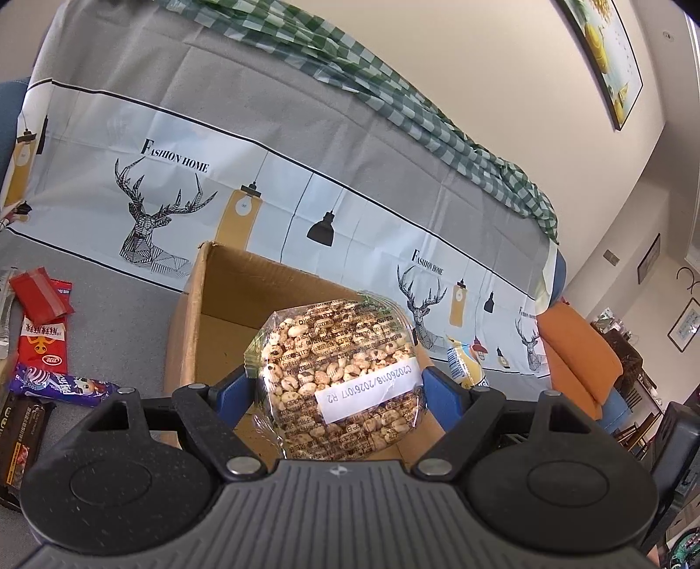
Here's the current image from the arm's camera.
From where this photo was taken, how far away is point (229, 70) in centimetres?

44.1 cm

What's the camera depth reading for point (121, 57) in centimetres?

33.4 cm

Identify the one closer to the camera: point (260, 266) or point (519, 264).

point (260, 266)

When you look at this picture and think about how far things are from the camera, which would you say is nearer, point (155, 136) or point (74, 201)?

point (74, 201)

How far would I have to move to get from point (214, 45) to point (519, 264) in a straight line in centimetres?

110.7 cm

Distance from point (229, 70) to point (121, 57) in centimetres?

20.0 cm

